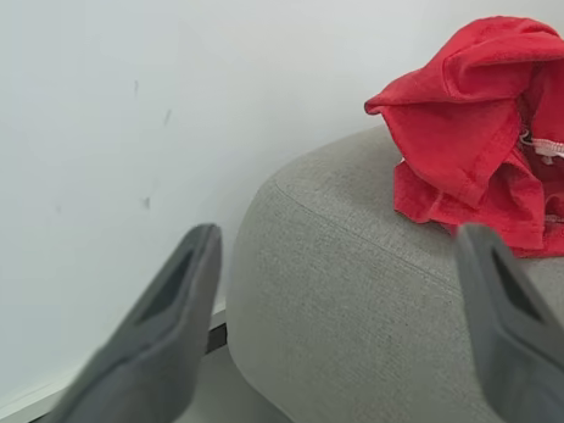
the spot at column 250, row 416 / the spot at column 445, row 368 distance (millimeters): 344
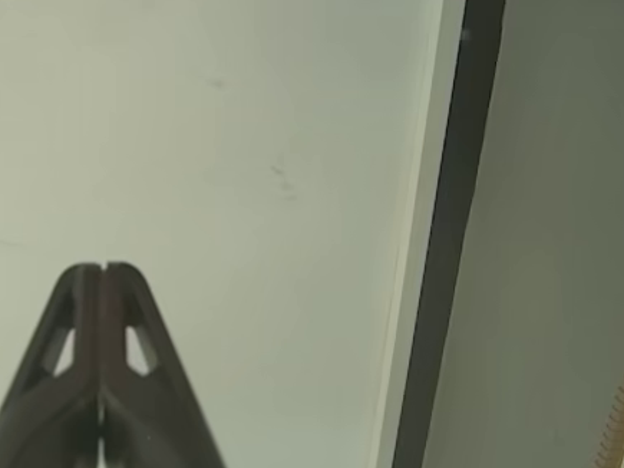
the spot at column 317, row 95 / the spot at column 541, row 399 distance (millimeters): 347
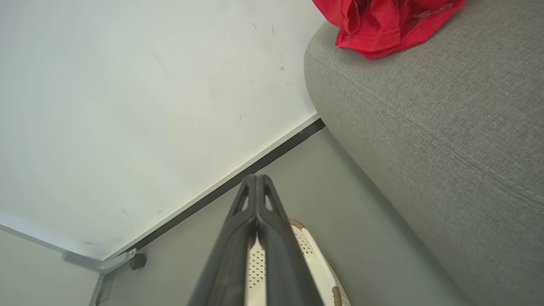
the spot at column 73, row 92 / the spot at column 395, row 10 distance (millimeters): 708
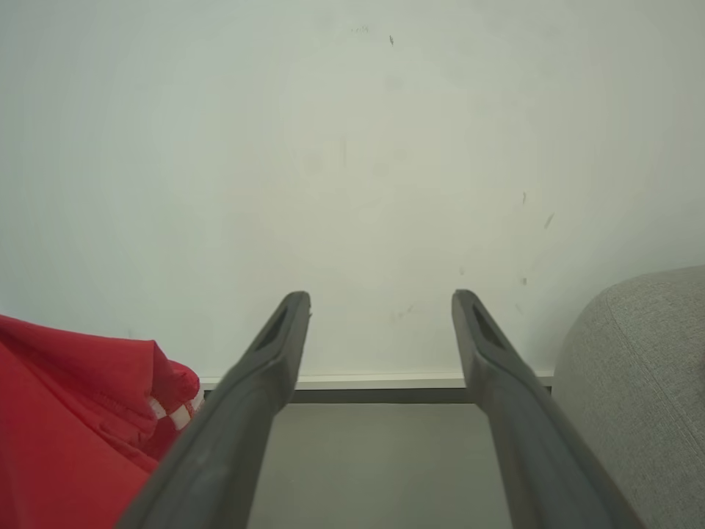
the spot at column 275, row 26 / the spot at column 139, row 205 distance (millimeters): 352
